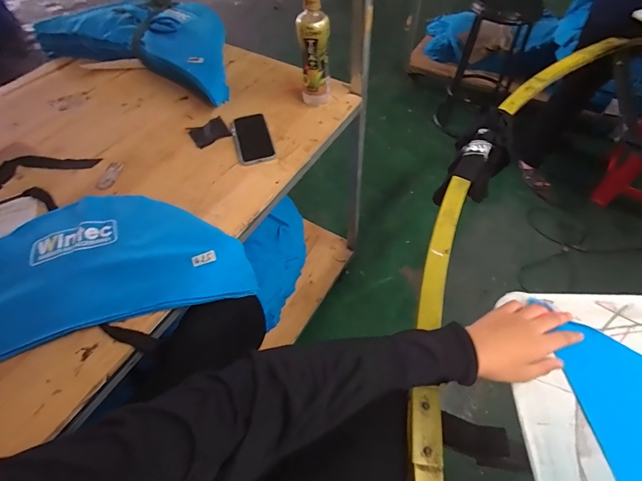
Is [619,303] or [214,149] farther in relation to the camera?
[214,149]

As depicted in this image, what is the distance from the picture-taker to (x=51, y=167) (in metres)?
0.71

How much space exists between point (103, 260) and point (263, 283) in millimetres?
465

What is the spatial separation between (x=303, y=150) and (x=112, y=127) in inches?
16.66

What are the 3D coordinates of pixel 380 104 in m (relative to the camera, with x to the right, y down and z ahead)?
(0.369, -0.843, 2.111)

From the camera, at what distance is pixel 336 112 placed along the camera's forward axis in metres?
0.78

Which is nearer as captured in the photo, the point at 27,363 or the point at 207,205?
the point at 27,363

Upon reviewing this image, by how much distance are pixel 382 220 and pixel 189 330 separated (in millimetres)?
1175

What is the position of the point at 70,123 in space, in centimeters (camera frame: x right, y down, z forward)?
(-54.5, -25.7, 77.2)

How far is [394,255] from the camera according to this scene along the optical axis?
1.49 meters

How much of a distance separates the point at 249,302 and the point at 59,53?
86.4 cm

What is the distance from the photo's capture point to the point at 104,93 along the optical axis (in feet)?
2.80

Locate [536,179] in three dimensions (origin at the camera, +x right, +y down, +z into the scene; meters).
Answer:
(1.063, -0.302, 1.685)

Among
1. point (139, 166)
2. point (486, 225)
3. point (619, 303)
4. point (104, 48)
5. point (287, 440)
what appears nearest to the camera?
point (287, 440)

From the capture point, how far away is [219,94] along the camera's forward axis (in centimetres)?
79.0

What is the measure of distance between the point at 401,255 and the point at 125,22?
1216 mm

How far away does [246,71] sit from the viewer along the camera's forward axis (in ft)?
2.81

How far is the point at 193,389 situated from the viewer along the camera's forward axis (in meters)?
0.32

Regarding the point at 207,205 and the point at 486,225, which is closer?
the point at 207,205

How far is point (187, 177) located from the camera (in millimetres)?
690

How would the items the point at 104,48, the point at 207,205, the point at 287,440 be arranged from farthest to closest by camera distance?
the point at 104,48 → the point at 207,205 → the point at 287,440

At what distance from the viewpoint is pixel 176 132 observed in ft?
2.53

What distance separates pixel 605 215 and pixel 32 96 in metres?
2.22
